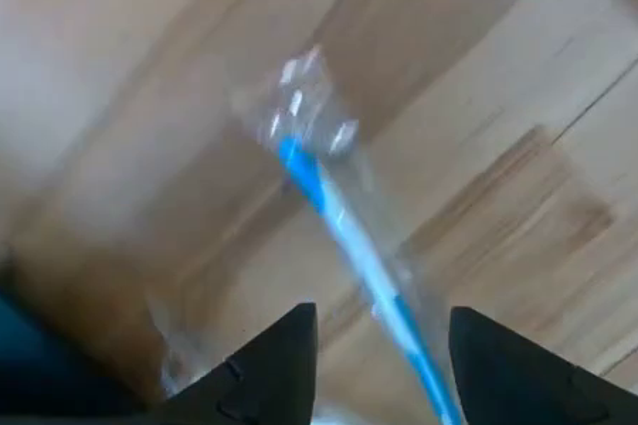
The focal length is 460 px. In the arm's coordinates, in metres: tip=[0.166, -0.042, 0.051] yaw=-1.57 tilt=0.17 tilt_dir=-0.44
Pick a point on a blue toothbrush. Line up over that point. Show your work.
Blue toothbrush: pixel (357, 267)
Spot straight below the gripper: (357, 275)
Offset right in the picture: about 0.000 m
Offset up in the picture: about 0.003 m
Picture right, in the arm's axes = (cos(yaw), sin(yaw)) = (cos(-1.57), sin(-1.57)) = (0.001, -1.000)
Picture up, in the arm's axes = (-sin(yaw), cos(yaw)) = (1.000, 0.001)
Move = offset right * picture right + offset up * picture up = 0.000 * (0.001, -1.000) + 0.003 * (1.000, 0.001) = (0.003, 0.000) m
New position = tip + move = (0.166, -0.042) + (0.003, 0.000) = (0.169, -0.042) m
Distance to move = sqrt(0.003^2 + 0.000^2) = 0.003 m
Lined up before the move (within 0.02 m)? 0.003 < 0.02, so yes
